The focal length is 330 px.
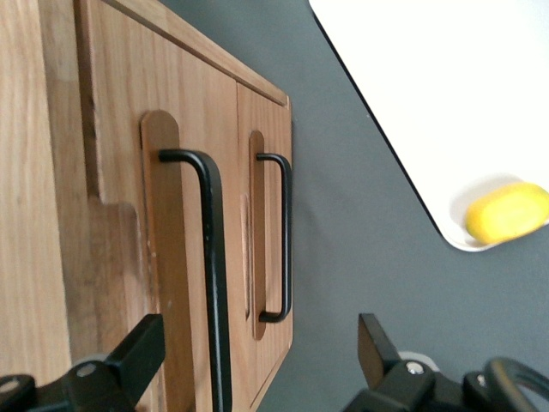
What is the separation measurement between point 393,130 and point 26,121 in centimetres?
36.2

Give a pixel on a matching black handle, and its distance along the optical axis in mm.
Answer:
(286,240), 328 mm

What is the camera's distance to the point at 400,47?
0.383 m

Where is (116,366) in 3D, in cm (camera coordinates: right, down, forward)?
(-5.3, 5.2, 10.6)

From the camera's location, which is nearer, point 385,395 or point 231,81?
point 385,395

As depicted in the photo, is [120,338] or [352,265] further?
[352,265]

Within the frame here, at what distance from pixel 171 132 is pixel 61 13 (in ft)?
0.240

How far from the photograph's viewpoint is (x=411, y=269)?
414 mm

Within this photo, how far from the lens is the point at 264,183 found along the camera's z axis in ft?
1.121

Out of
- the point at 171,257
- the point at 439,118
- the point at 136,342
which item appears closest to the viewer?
the point at 136,342

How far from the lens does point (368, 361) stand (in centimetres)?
12.0

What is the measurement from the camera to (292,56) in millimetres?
427

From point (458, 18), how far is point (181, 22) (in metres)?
0.317

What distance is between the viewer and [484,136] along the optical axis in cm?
36.7

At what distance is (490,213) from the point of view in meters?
0.339

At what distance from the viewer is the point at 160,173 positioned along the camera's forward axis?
17.8cm

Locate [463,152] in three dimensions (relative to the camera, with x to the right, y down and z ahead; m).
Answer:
(0.212, -0.062, 0.375)

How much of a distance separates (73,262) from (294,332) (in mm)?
395
